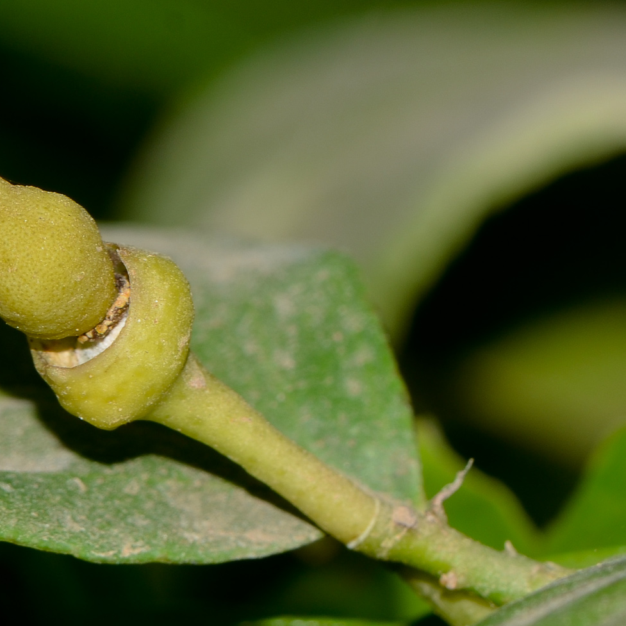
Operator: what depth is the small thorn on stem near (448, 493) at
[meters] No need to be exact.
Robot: Roughly 0.09 m
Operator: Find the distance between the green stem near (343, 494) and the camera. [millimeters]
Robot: Roughly 86 mm
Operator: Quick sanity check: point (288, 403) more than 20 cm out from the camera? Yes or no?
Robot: No
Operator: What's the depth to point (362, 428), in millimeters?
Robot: Roughly 97 mm
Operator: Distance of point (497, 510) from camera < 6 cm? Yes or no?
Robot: No
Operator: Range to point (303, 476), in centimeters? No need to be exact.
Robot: Roughly 9 cm
